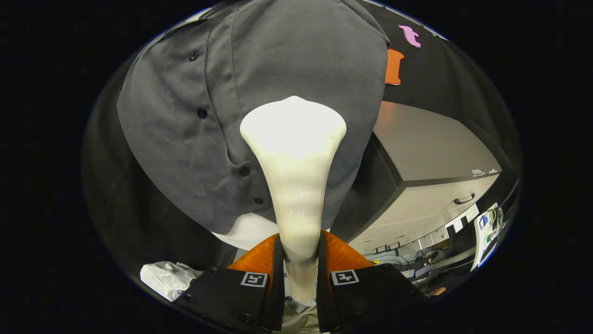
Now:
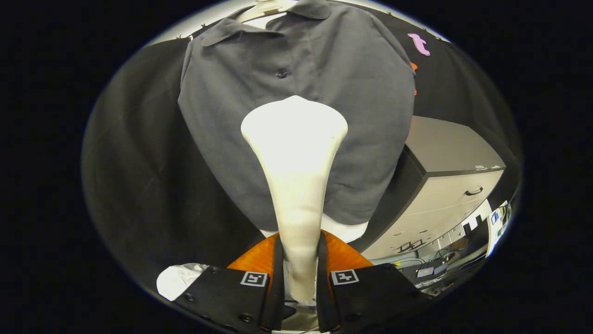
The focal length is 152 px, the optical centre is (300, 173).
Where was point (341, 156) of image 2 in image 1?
hidden
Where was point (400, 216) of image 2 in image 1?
[367, 227]
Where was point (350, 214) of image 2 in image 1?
hidden
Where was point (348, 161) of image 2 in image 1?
hidden
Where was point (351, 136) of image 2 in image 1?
hidden
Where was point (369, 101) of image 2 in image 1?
[310, 68]
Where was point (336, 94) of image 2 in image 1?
[257, 64]
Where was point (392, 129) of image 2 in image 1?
[351, 110]
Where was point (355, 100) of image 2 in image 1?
[285, 68]
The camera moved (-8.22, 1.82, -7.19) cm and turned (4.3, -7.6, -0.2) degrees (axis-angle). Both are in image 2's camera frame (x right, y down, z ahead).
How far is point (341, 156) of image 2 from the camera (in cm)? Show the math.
Same point in image 1: hidden, so can't triangulate
Depth ~ 25.7 cm
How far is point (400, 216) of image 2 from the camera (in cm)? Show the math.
Same point in image 1: (367, 227)
Lens distortion: too large to triangulate
Depth ~ 30.4 cm
